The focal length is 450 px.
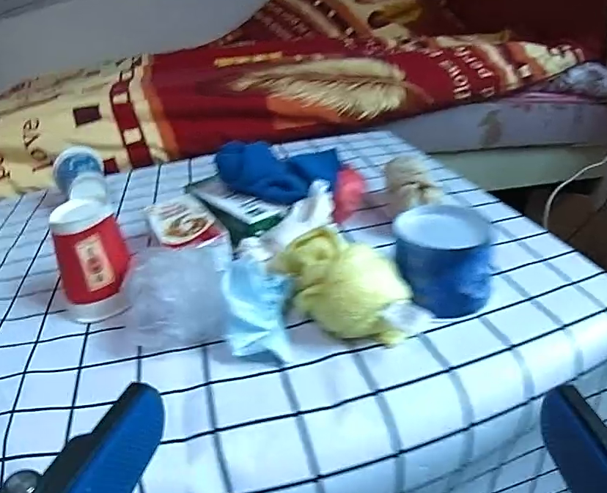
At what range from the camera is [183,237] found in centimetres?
36.1

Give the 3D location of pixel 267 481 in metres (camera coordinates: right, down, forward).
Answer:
(-0.021, 0.119, 0.206)

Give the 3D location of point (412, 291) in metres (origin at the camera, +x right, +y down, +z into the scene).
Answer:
(0.072, 0.030, 0.293)

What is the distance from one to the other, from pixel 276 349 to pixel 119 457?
0.18 metres

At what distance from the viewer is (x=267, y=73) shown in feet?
2.40

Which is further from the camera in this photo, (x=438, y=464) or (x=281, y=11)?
(x=281, y=11)

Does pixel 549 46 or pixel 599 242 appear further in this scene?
pixel 599 242

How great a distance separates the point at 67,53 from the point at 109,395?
2.06m

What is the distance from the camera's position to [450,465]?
9.16 inches

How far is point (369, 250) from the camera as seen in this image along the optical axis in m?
0.29

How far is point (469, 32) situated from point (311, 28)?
567 millimetres

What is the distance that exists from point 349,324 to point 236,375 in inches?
2.95

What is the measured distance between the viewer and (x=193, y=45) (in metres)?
1.91

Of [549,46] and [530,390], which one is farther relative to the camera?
[549,46]

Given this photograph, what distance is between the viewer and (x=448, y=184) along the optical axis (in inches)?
19.23

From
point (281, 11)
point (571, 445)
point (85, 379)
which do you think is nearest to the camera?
point (571, 445)

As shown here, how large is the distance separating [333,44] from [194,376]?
1.01 m

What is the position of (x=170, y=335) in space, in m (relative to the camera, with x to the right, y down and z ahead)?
(-0.093, 0.060, 0.298)

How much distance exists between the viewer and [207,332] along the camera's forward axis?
0.30 m

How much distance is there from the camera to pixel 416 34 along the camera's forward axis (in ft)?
4.52

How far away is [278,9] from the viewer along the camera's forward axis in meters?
1.67

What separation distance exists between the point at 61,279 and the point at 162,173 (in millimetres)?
321

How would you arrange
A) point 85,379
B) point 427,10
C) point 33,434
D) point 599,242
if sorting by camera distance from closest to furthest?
1. point 33,434
2. point 85,379
3. point 599,242
4. point 427,10
